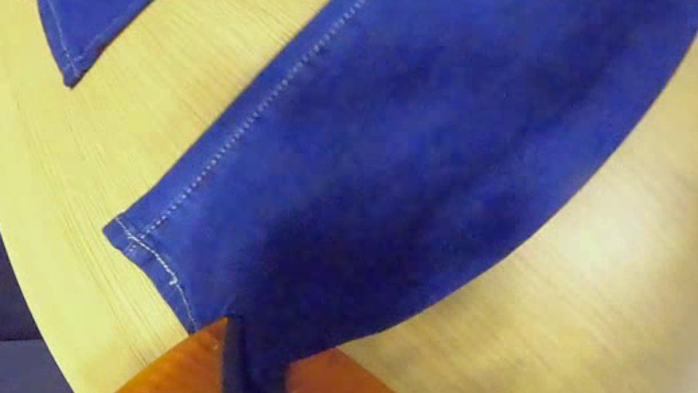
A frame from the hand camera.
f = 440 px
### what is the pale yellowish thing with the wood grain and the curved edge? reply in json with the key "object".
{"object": "wooden table"}

### depth of the jeans at (x=459, y=81)
0.17 m.

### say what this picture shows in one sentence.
an orange gripper is at the edge of a blue stitched garment lying on a light wooden surface.

### Out of the point at (x=98, y=23) and the point at (x=494, y=81), which one is the farther away?
The point at (x=98, y=23).

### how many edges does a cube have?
twelve edges

### How much distance separates the camera from the point at (x=332, y=259)?
0.17 m.

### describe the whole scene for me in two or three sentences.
a blue garment with pale stitching, which looks like a pair of pants, is spread out on a light wood-grain surface with a curved edge. at the bottom, orange gripper fingers are at the edge of the fabric, with some of it bunched between them. a dark area shows past the surface at the lower left.

